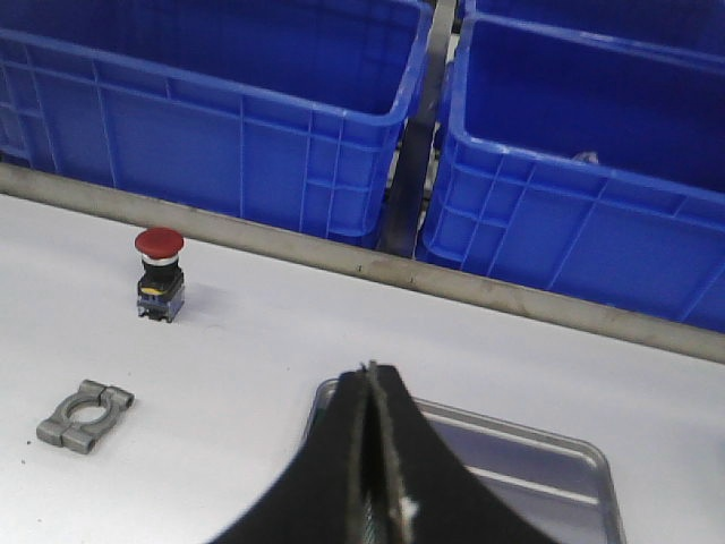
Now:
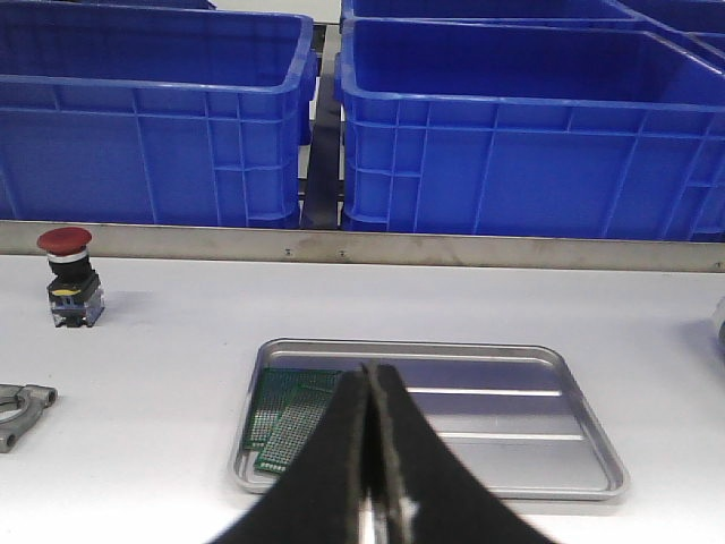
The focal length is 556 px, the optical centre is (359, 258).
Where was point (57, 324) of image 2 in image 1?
[140, 314]
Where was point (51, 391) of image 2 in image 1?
[130, 397]
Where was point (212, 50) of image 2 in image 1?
[322, 25]
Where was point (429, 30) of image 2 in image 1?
[552, 44]
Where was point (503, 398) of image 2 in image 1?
[541, 494]
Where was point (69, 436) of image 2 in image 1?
[140, 447]
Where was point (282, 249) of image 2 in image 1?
[355, 265]
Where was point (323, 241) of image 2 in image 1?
[395, 266]
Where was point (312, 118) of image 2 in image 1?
hidden
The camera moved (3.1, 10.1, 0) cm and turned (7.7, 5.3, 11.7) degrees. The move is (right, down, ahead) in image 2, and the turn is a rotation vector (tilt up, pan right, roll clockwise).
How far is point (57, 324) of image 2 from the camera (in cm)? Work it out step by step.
Match in image 1: (140, 314)
Lens distortion: small
With the camera's turn undone = (140, 314) rotated by (-7.7, -5.3, -11.7) degrees = (96, 447)
Disparity in y = 447 − 324 = 123 px
Pixels from centre = 447 − 258 = 189 px
Depth = (focal length × move down − pixels from centre × move ahead) / disparity = (556 × 10.1 − 189 × 0) / 123 = (5615.6 − 0) / 123 = 5615.6 / 123 = 45.7 cm
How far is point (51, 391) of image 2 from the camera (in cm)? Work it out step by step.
Match in image 1: (130, 397)
Lens distortion: small
With the camera's turn undone = (130, 397) rotated by (-7.7, -5.3, -11.7) degrees = (99, 542)
Disparity in y = 542 − 391 = 151 px
Pixels from centre = 542 − 258 = 284 px
Depth = (focal length × move down − pixels from centre × move ahead) / disparity = (556 × 10.1 − 284 × 0) / 151 = (5615.6 − 0) / 151 = 5615.6 / 151 = 37.2 cm
